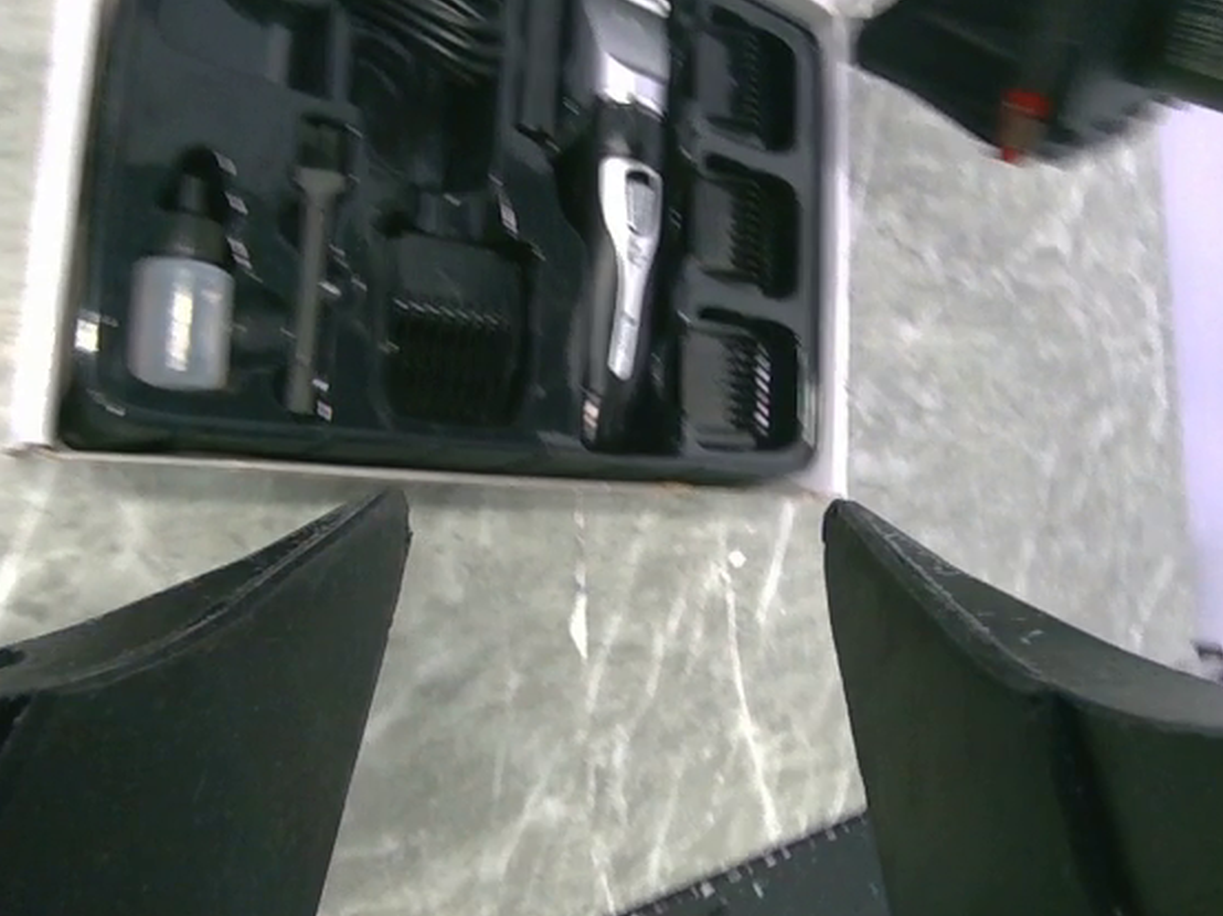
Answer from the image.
Suppose the gripper picks items starting from the bottom of the frame and working up. Which of the small bottle at <182, 285> or the black-and-silver clipper does it pick second?
Options: the black-and-silver clipper | the small bottle
the black-and-silver clipper
If you covered the right half of this photo with your hand, would most of the small bottle at <182, 285> still be visible?
Options: yes | no
yes
Assuming identical actual sizes, which would cover more pixels: the black-and-silver clipper or the small bottle at <182, 285>?
Options: the small bottle | the black-and-silver clipper
the small bottle
